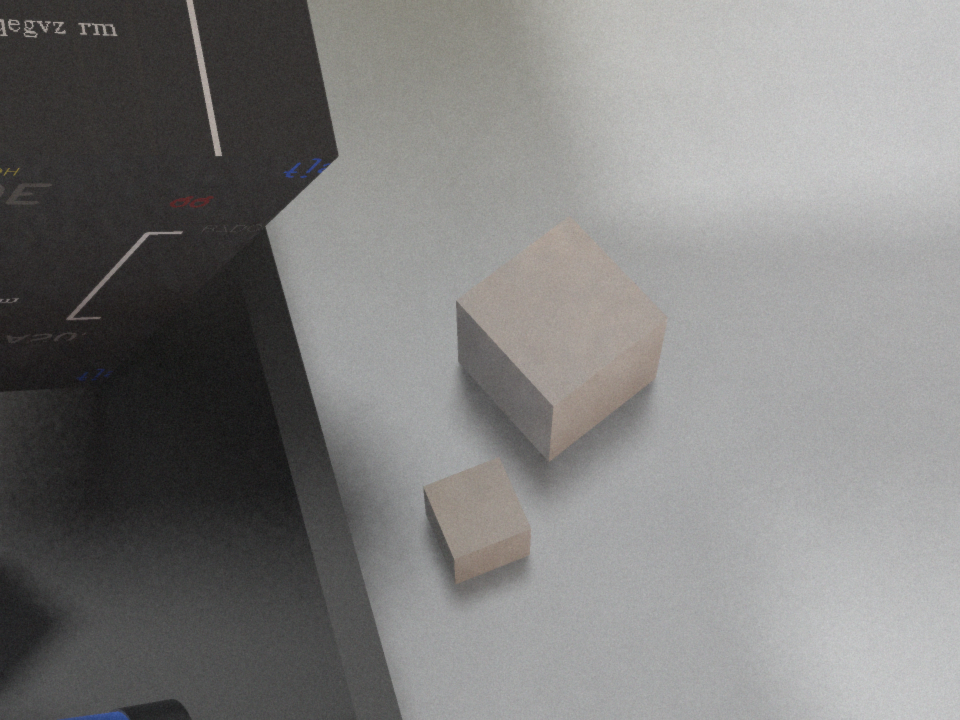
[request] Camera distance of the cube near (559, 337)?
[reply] 573 mm
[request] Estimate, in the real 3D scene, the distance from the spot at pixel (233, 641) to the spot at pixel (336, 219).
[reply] 155 mm
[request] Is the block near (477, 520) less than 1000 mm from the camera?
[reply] yes
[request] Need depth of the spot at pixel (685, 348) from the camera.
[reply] 623 mm
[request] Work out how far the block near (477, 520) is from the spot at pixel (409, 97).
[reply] 174 mm
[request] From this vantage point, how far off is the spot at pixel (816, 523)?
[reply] 597 mm
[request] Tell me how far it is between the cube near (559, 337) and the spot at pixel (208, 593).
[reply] 138 mm
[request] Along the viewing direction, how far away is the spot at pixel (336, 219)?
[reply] 644 mm
